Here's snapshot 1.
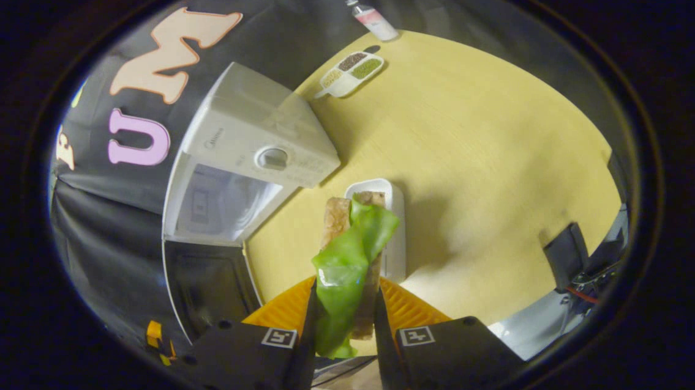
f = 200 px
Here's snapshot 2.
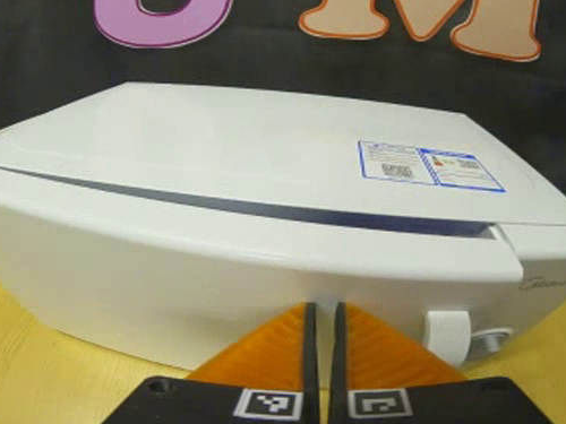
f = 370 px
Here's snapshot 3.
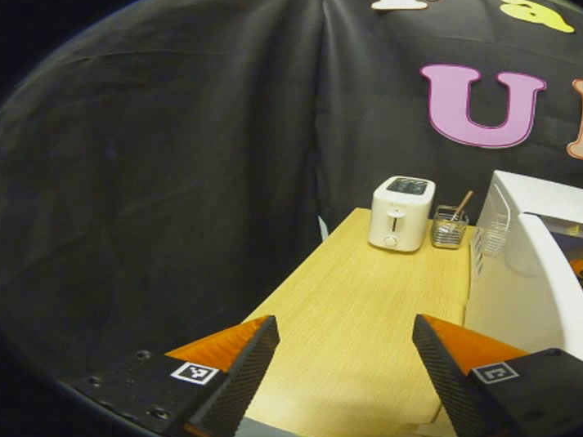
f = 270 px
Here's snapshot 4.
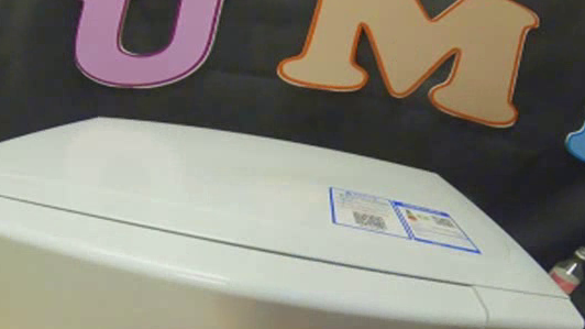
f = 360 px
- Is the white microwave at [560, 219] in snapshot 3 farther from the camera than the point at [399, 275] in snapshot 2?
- Yes
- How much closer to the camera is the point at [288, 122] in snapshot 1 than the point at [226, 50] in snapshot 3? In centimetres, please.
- 17.7 cm
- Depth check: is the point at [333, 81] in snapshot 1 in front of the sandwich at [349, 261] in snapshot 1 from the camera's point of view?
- No
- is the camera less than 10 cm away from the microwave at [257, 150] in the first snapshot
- No
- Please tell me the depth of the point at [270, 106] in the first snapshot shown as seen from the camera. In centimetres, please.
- 25.2 cm
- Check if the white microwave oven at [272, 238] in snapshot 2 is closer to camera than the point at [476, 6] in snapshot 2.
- Yes
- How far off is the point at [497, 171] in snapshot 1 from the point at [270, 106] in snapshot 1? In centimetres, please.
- 33.1 cm
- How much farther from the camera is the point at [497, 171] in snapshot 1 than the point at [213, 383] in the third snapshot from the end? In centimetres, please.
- 10.7 cm
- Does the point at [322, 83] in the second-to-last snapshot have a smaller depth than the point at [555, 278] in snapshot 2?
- No
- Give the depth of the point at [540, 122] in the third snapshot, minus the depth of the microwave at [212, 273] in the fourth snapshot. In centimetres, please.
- 25.8 cm
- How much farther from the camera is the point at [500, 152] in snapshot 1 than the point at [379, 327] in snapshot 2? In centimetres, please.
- 7.0 cm
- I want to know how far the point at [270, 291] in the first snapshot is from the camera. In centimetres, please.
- 41.6 cm
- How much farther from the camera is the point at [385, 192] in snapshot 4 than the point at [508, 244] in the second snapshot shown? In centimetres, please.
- 10.7 cm
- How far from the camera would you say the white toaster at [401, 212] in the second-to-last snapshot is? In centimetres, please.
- 49.1 cm
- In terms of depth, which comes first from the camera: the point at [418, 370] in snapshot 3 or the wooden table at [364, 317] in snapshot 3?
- The point at [418, 370] in snapshot 3
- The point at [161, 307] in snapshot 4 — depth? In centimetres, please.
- 10.9 cm
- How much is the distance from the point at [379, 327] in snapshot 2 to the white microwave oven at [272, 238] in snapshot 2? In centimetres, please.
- 5.4 cm
